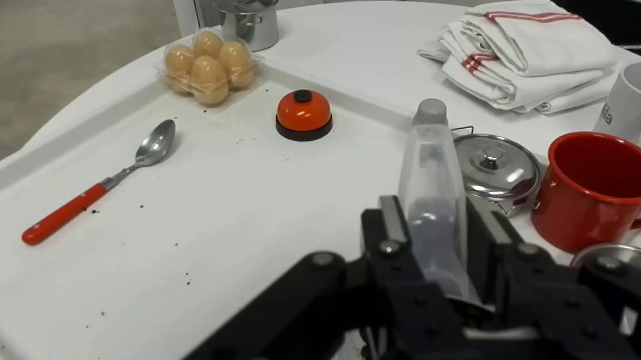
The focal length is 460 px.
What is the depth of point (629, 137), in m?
0.474
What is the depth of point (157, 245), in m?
0.438
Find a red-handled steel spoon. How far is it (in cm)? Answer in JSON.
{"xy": [110, 183], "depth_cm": 48.6}
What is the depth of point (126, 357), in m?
0.361
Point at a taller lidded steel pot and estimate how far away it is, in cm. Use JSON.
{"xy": [255, 26], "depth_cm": 68.7}
